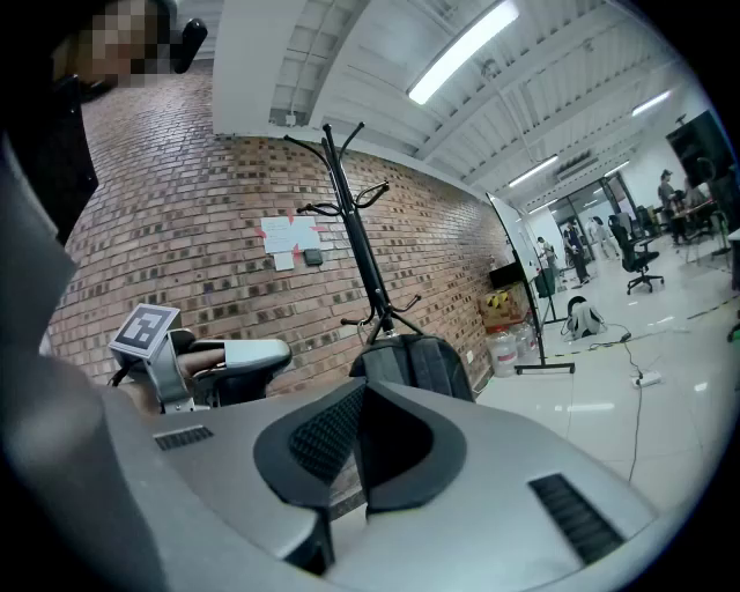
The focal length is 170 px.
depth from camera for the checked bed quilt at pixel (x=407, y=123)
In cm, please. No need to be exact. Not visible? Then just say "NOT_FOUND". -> NOT_FOUND
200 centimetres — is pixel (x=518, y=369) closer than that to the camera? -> Yes.
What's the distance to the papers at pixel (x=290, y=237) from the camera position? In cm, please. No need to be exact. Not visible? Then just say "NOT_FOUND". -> The photo places the papers at pixel (x=290, y=237) at a depth of 80 centimetres.
